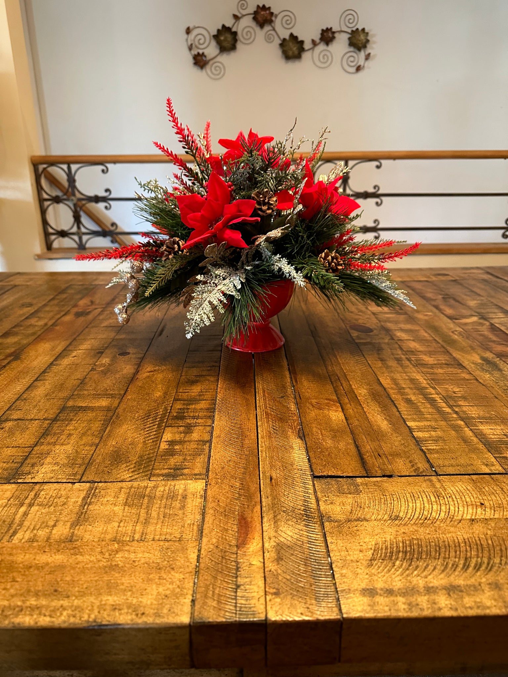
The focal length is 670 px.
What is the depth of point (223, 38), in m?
3.61
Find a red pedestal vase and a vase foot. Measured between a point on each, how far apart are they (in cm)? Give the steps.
Red pedestal vase: pixel (263, 328), depth ≈ 117.6 cm
Vase foot: pixel (258, 339), depth ≈ 116.9 cm
Gap across the image ≈ 2.2 cm
Depth gap = 117.6 - 116.9 = 0.7 cm
Straight-line distance = √(gap across the image² + depth gap²) = √(2.2² + 0.7²) = 2.3 cm
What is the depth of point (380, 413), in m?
0.96
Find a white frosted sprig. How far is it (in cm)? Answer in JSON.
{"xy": [211, 297], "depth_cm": 98.5}
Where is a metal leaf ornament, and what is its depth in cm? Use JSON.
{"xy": [279, 35], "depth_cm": 364.0}
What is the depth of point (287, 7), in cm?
357.5
